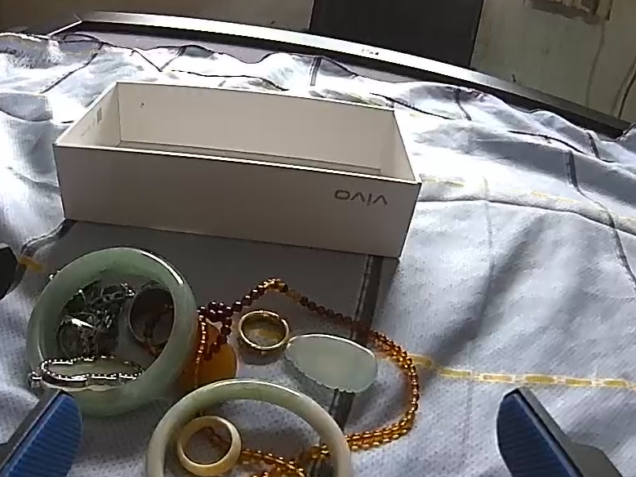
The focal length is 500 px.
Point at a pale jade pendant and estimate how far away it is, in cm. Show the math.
Pixel: (331, 361)
Edges: (289, 340), (374, 383)
Apparent span = √((374 − 289)² + (383 − 340)²) = 95 px
True span ≈ 3.9 cm
Distance = focal length × true span ÷ apparent span = 500 × 3.9 ÷ 95 = 20.5 cm
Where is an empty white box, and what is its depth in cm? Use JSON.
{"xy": [240, 169], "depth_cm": 23.4}
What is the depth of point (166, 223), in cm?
25.5
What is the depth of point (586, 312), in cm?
23.2
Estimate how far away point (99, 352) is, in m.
0.187
